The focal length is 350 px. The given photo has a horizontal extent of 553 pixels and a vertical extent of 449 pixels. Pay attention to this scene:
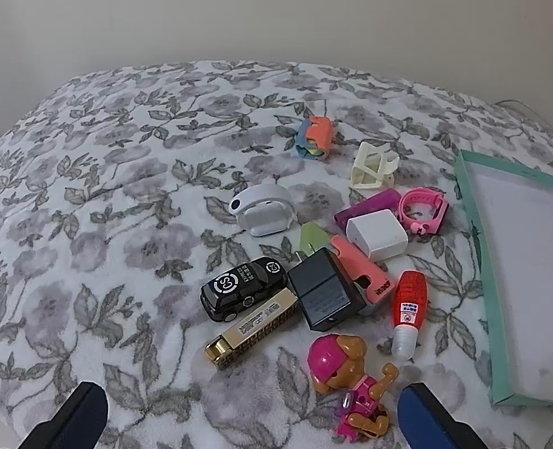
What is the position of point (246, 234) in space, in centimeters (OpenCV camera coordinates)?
(-2.9, 0.9, 33.2)

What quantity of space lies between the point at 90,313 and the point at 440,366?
1.019ft

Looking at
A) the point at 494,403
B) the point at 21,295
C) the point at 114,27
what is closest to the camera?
the point at 494,403

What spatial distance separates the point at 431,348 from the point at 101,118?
59.5 centimetres

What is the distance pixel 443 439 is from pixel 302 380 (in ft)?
0.573

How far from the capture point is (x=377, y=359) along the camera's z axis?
0.799 ft

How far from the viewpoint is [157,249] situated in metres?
0.324

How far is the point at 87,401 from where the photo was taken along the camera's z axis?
0.081 meters

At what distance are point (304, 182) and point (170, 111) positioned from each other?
27.8cm

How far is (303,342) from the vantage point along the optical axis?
0.834ft

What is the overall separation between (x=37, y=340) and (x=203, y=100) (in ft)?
1.417

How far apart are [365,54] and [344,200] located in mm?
400

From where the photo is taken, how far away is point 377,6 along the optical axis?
524 mm

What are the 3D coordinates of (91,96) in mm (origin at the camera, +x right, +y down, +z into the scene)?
(-379, -290, 621)

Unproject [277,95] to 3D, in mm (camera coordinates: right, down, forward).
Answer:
(5, -209, 528)

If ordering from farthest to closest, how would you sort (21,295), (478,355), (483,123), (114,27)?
(114,27) → (483,123) → (21,295) → (478,355)

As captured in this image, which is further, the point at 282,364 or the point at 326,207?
the point at 326,207

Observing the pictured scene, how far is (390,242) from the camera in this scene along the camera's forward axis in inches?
11.49

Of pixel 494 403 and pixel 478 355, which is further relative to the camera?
pixel 478 355

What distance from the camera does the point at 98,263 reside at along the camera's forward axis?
316 millimetres

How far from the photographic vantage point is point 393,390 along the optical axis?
226 millimetres

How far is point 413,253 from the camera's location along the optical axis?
1.025 feet
